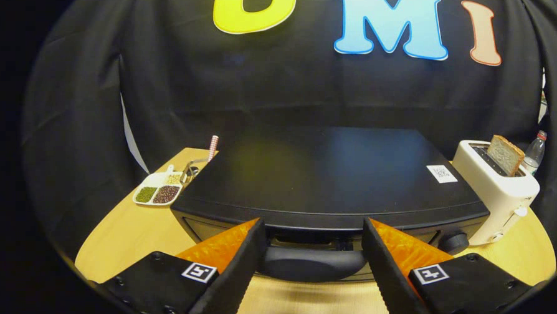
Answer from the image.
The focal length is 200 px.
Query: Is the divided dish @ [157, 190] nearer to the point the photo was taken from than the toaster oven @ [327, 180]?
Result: nope
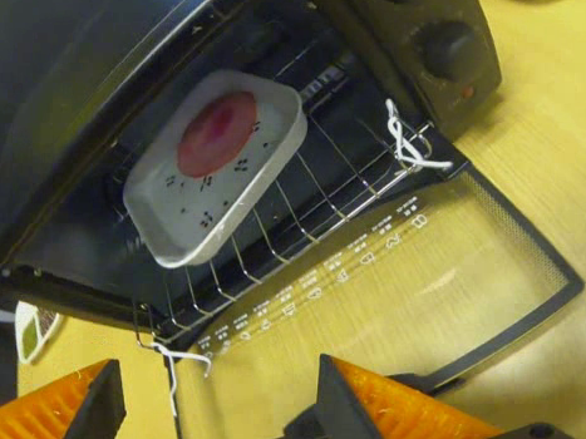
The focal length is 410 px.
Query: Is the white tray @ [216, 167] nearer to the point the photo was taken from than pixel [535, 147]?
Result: nope
